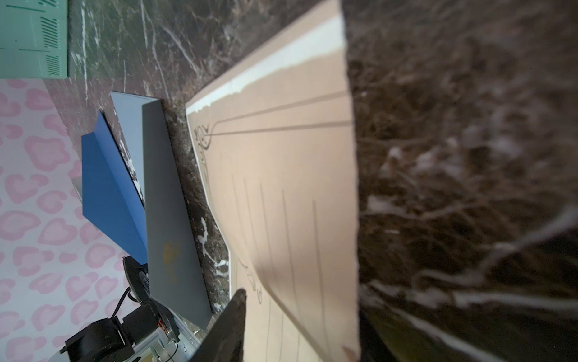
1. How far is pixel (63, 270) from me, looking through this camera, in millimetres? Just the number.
609
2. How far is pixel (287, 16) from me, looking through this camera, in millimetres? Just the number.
69
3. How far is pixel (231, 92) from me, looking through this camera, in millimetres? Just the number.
97
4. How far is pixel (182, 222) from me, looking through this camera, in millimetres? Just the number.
181
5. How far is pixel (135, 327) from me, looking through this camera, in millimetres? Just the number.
449
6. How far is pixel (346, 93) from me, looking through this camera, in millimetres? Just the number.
65
